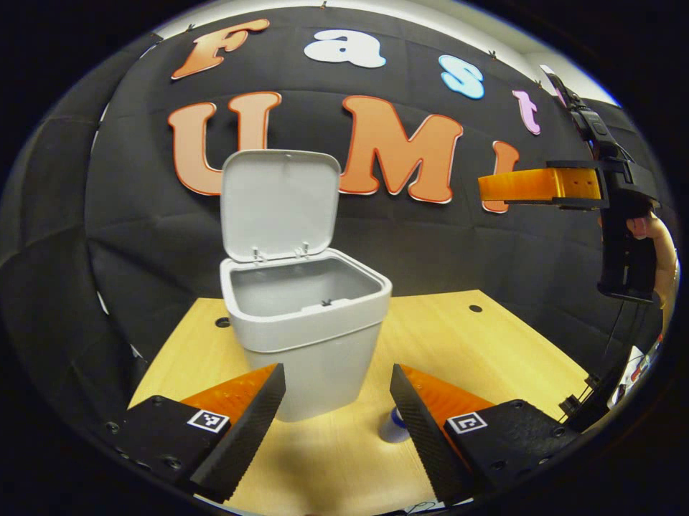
the point at (174, 321) observed depth ... 65.8 centimetres
the point at (167, 206) observed depth ... 50.0 centimetres
the point at (293, 307) observed depth ... 47.5 centimetres
the point at (489, 147) observed depth ... 59.2 centimetres
